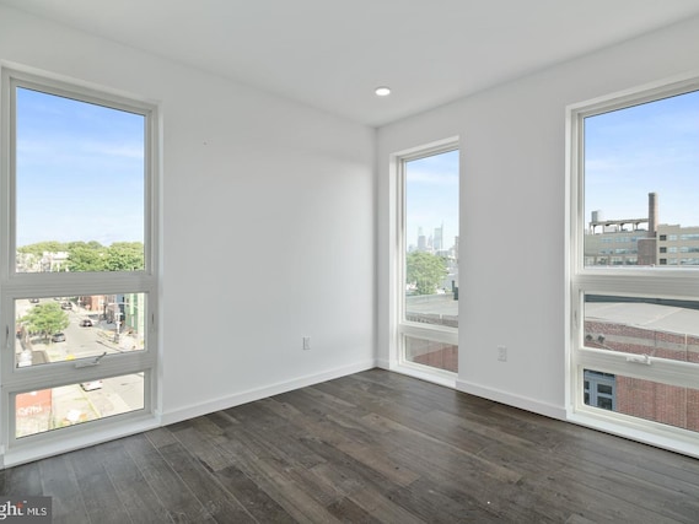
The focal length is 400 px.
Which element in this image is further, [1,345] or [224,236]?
[224,236]

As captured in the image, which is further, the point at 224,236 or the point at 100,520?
the point at 224,236

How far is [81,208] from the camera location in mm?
2904

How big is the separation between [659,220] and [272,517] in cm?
309

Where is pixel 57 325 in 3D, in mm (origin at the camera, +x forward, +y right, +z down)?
(2810, -1996, 436)

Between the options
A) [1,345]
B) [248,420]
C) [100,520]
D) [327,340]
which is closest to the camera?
[100,520]

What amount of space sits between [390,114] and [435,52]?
1.31m

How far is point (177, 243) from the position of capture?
3.18 m

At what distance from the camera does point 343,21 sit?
103 inches

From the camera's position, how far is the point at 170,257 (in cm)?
314

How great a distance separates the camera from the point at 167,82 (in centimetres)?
312

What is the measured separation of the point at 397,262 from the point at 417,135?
1.41 meters

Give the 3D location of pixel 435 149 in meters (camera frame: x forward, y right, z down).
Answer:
(4.26, 0.91, -1.20)

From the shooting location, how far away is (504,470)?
7.86 ft

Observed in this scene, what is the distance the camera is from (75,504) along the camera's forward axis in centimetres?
212

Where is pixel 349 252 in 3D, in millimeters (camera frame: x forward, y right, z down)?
(4439, 2, -109)

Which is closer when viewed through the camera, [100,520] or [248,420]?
[100,520]

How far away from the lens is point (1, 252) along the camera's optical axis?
2.57 meters

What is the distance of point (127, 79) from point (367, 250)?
9.04 ft

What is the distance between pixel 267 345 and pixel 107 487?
5.38ft

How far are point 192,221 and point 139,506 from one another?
1.96 meters

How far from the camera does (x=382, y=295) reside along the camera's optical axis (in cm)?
467

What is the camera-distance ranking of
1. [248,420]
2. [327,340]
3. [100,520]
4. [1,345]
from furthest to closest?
[327,340], [248,420], [1,345], [100,520]
